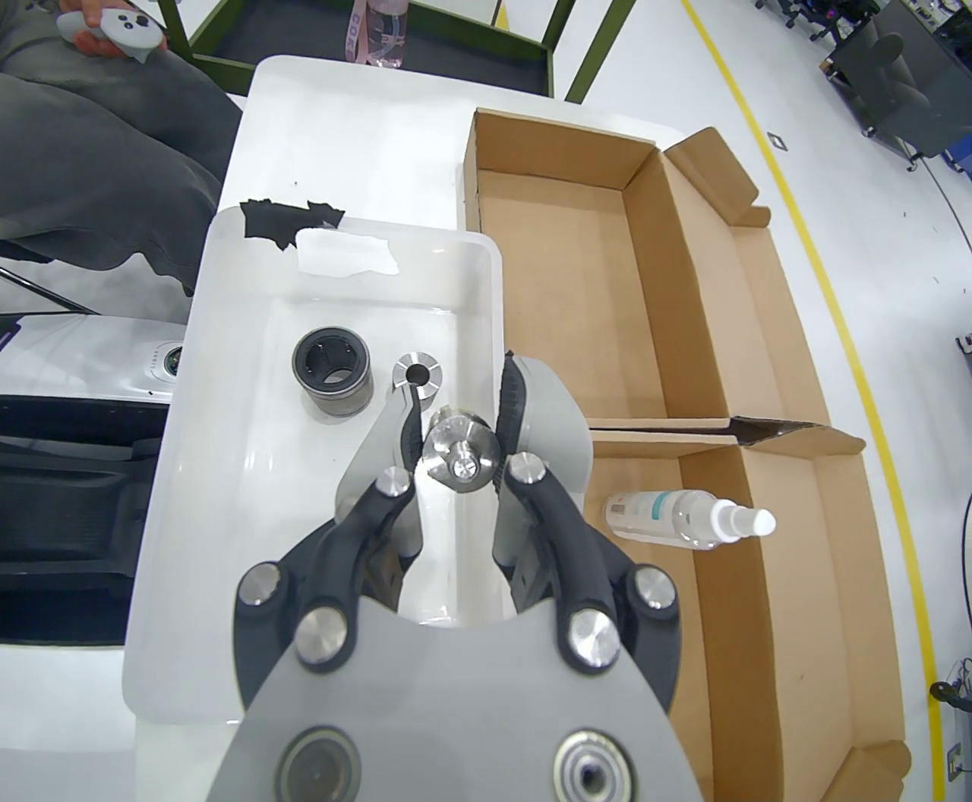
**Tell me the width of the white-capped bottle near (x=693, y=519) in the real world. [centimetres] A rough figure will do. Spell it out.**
Four centimetres

